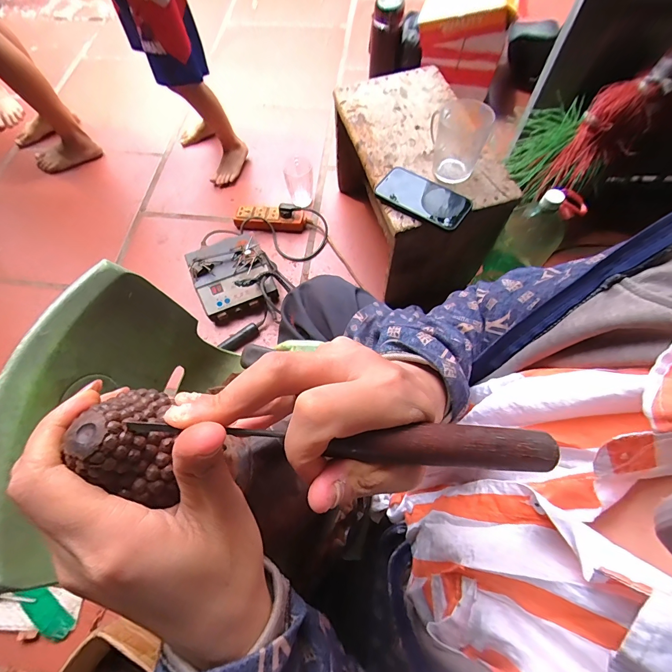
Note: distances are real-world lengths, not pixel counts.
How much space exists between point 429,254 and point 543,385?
490 millimetres

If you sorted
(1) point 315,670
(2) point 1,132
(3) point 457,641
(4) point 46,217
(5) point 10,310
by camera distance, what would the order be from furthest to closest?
(2) point 1,132, (4) point 46,217, (5) point 10,310, (3) point 457,641, (1) point 315,670

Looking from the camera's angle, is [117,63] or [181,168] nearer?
[181,168]

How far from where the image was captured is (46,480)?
123 millimetres

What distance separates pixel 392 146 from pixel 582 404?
61.8cm

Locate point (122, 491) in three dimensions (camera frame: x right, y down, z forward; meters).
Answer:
(-0.084, 0.061, 0.138)

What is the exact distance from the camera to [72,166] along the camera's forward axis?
104.3cm

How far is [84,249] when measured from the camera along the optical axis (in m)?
0.928

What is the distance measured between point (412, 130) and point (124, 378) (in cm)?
65.0

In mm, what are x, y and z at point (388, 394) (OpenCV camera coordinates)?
(22, 25, 149)

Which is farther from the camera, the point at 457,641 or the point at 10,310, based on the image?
the point at 10,310

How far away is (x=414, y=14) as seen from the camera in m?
1.076

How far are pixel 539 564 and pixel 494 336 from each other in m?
0.171

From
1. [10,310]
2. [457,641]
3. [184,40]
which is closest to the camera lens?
[457,641]

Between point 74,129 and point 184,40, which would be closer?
point 184,40

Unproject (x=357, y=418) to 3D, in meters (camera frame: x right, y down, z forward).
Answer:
(0.009, 0.032, 0.138)

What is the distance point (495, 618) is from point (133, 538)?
19.5 cm

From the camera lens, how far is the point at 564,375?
0.216 meters

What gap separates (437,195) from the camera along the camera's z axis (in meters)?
0.639

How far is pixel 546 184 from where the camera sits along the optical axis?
29.99 inches

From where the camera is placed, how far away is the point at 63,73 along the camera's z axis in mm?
1239

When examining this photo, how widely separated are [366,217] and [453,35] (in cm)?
46.4

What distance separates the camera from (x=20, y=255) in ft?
2.994
